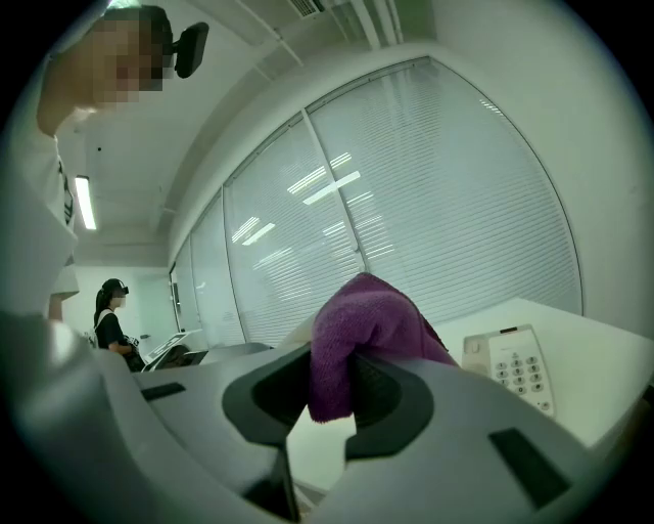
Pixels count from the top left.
closest to lens, the surface at (254, 140) or the surface at (225, 353): The surface at (225, 353).
farther-by the surface at (234, 136) vs the surface at (376, 173): 63.0 cm.
the surface at (401, 249) depth (from camera): 64.2 cm.
the surface at (468, 254) distance to camera: 50.9 cm.
true distance the surface at (376, 173) to the surface at (254, 140): 121.3 cm.
the surface at (436, 279) depth: 57.2 cm.
